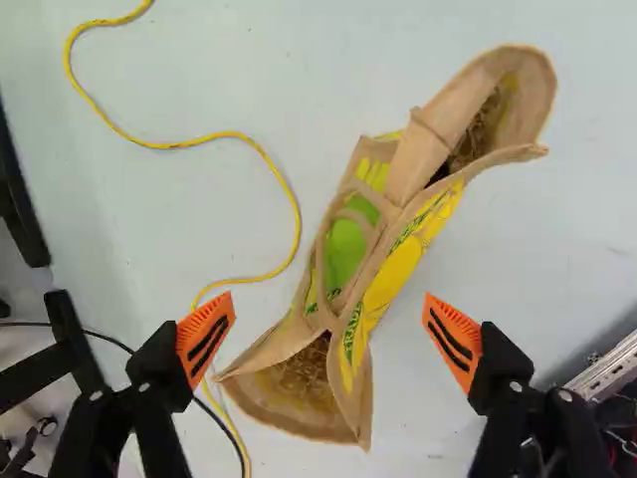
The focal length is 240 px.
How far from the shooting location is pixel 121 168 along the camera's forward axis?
60.3 centimetres

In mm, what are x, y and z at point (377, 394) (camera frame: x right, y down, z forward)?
(131, 385, 633)

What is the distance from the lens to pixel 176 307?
2.241 feet

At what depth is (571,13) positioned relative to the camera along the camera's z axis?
369 millimetres

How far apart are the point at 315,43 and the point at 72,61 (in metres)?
0.625

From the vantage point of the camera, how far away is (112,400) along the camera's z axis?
0.101 meters

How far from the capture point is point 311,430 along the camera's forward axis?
0.916 feet

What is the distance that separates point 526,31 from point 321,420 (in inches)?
27.02

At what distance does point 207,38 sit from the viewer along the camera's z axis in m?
0.485

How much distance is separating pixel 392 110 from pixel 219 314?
48.0 centimetres

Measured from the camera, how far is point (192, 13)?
1.565 ft

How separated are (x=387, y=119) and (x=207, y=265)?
0.552 m

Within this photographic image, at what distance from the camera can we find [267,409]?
0.956ft

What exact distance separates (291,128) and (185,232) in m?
0.377

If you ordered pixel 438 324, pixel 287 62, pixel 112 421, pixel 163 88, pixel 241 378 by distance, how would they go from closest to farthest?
pixel 112 421, pixel 438 324, pixel 241 378, pixel 287 62, pixel 163 88

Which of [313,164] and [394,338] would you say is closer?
[313,164]

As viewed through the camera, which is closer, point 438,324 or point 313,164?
point 438,324

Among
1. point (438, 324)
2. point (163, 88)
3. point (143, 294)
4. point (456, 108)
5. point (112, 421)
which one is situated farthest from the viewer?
point (143, 294)

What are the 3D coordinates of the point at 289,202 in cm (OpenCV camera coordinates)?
(-9.0, -10.8, 54.8)

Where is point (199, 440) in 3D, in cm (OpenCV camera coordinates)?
(-44.7, 66.3, 81.5)

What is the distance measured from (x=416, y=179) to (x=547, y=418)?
7.36 inches

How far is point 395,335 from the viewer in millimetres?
585

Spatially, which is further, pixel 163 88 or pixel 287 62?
pixel 163 88
